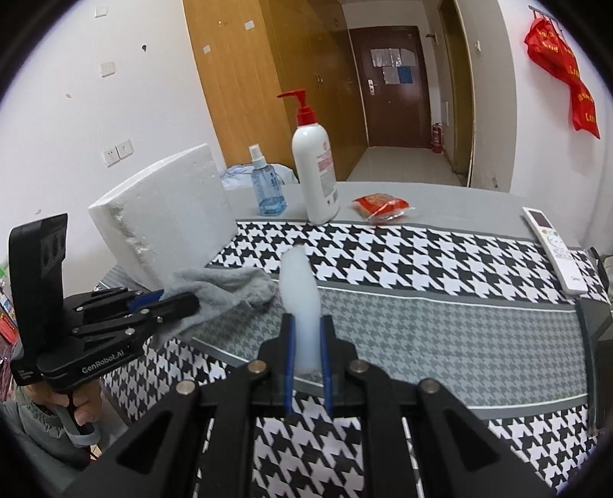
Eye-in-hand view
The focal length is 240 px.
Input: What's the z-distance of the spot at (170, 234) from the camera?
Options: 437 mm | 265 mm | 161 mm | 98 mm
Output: 265 mm
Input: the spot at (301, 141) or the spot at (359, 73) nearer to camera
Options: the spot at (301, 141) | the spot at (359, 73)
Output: the spot at (301, 141)
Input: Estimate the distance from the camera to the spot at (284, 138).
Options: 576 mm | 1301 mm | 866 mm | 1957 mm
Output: 1301 mm
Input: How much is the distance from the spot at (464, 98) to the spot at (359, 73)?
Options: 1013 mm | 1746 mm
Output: 1746 mm
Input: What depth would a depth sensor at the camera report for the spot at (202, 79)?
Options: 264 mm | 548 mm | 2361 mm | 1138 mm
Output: 1138 mm
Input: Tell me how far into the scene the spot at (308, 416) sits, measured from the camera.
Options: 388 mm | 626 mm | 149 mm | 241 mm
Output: 149 mm
